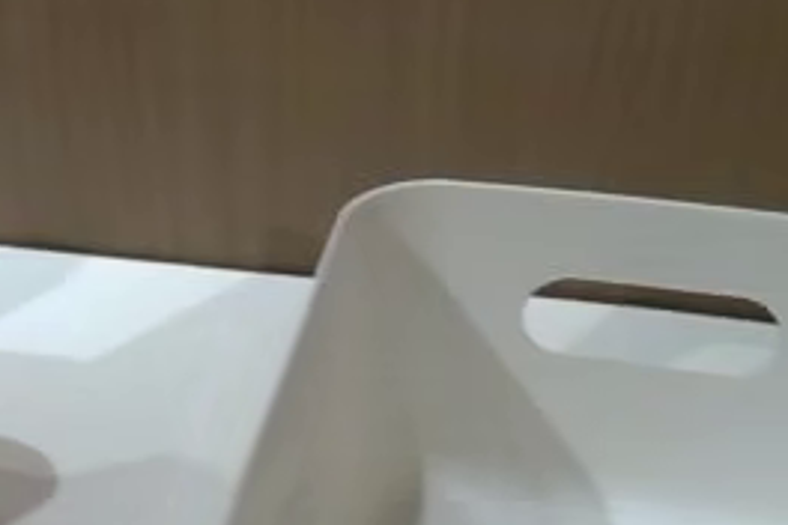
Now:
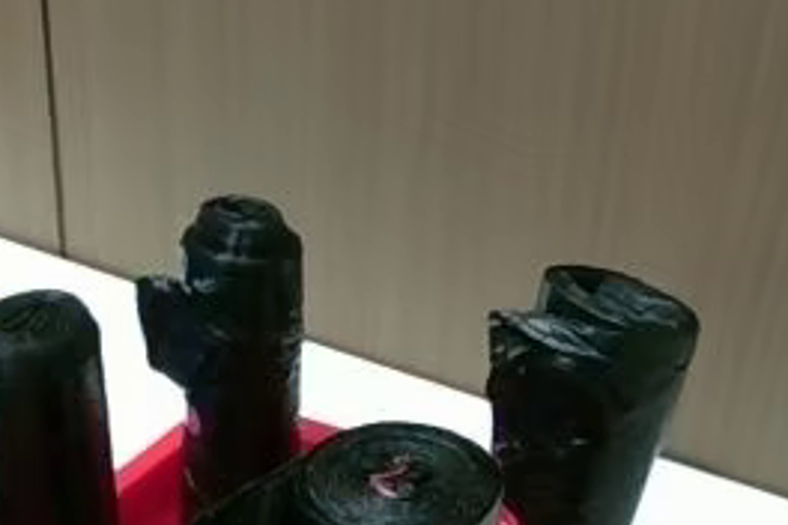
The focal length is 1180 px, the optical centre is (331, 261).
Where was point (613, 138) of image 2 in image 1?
out of view
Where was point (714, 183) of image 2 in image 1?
out of view
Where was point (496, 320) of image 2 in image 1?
out of view
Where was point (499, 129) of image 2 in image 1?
out of view
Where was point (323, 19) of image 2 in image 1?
out of view
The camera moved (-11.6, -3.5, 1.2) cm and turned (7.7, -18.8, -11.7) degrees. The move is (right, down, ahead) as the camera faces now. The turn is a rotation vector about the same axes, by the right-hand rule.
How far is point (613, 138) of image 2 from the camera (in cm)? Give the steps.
Same point in image 1: out of view, so can't triangulate
Depth by eye ~ 50.6 cm
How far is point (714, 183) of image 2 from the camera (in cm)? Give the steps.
Same point in image 1: out of view, so can't triangulate
Depth by eye ~ 49.0 cm
